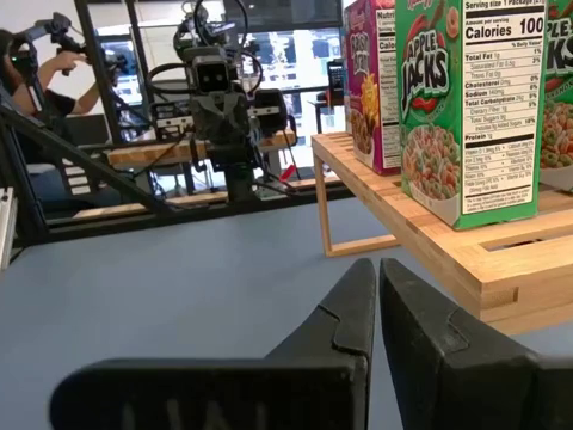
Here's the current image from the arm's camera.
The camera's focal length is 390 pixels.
Along the approach axis only, how far from the fingertips to the green cereal box located at [469, 42]? Answer in m.
Answer:
0.069 m
Which side of the fingers is the green cereal box located at [469, 42] on, and how far over? Answer in m.
Answer:
right by 0.038 m
Robot, how far forward along the gripper's axis is the pink Raisin Bran box located at [363, 71] from your fingertips? Answer in m.
Answer:
0.188 m
